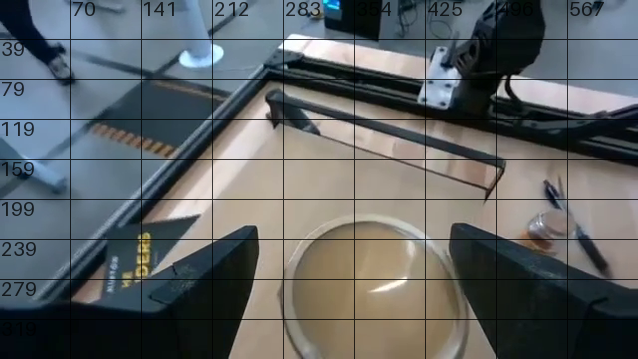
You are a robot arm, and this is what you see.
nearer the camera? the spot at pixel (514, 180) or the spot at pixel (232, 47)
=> The spot at pixel (514, 180)
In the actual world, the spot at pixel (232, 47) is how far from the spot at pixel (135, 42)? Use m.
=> 0.80m
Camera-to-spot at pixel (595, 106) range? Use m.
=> 0.54m
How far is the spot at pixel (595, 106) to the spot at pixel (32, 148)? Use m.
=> 2.33m
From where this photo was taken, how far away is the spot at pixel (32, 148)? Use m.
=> 1.71m
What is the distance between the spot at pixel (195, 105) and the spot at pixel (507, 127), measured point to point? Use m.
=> 1.80m
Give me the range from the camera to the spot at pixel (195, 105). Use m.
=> 1.92m
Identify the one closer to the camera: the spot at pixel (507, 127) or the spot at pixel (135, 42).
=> The spot at pixel (507, 127)
